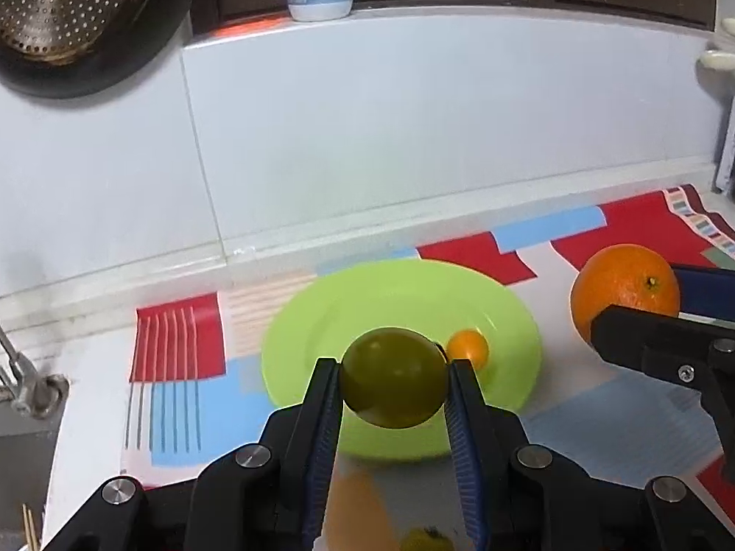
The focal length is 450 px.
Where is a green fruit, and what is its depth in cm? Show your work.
Position in the image: (391, 373)
Opposite edges: (339, 377), (447, 377)
Apparent size = 447 - 339 = 108 px
Actual size ≈ 2.8 cm
Distance from the camera = focal length · actual size / apparent size = 450 · 2.8 / 108 = 11.7 cm
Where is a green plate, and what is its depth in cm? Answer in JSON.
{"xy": [428, 297], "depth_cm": 40.2}
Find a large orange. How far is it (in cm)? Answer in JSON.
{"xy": [624, 273], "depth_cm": 13.3}
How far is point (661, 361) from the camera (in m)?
0.11
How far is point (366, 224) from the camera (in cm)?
45.1
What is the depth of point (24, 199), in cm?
31.6
